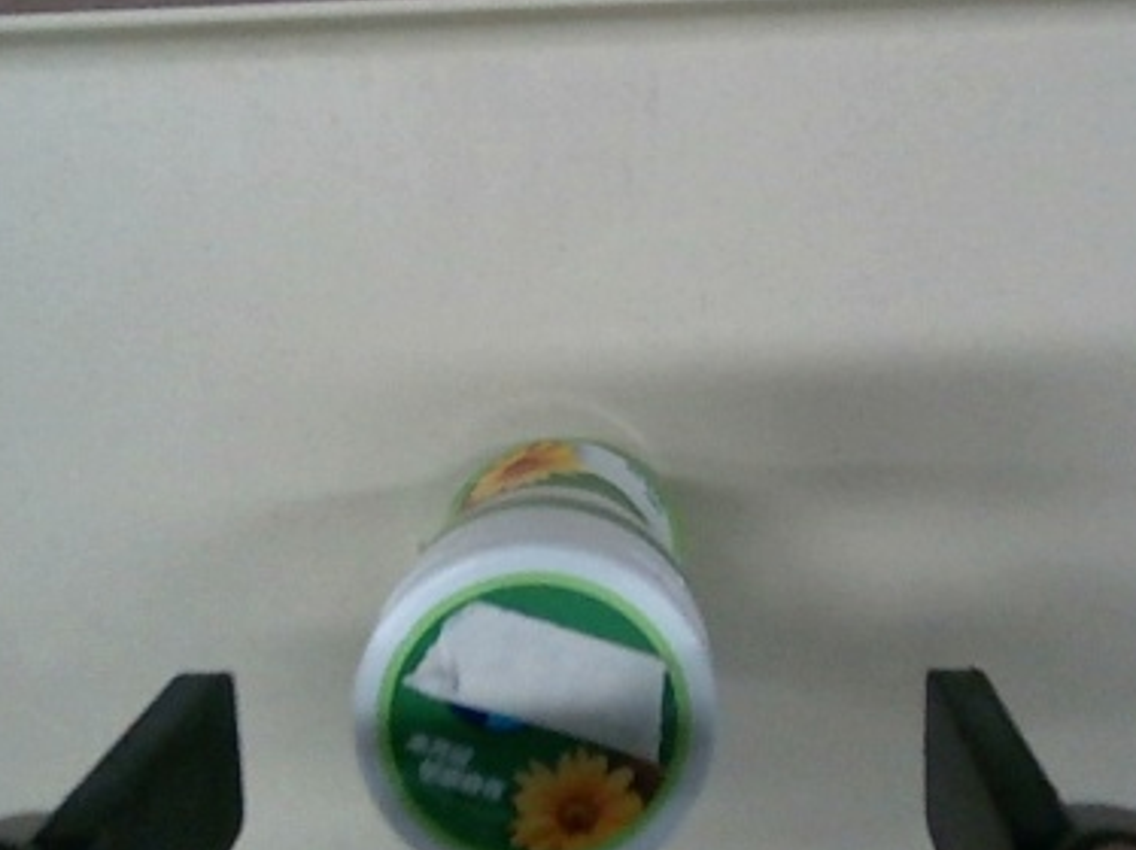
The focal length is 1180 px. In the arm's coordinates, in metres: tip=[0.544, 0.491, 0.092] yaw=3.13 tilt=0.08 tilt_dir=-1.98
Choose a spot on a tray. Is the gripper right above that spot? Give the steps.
Tray: pixel (104, 335)
Spot straight below the gripper: (592, 631)
Gap right in the picture ~ -0.106 m
Gap up in the picture ~ 0.037 m
Picture right, in the arm's axes = (cos(yaw), sin(yaw)) = (cos(3.13), sin(3.13)) = (-1.000, 0.012)
Picture up, in the arm's axes = (-sin(yaw), cos(yaw)) = (-0.012, -1.000)
Move = gap right * picture right + gap up * picture up = -0.106 * (-1.000, 0.012) + 0.037 * (-0.012, -1.000) = (0.106, -0.038) m
Target = tip + move = (0.544, 0.491) + (0.106, -0.038) = (0.650, 0.453) m
Length of the move = sqrt(0.106**2 + (-0.038)**2) = 0.113 m
Lined up (within 0.02 m)? 0.113 >= 0.02, so no
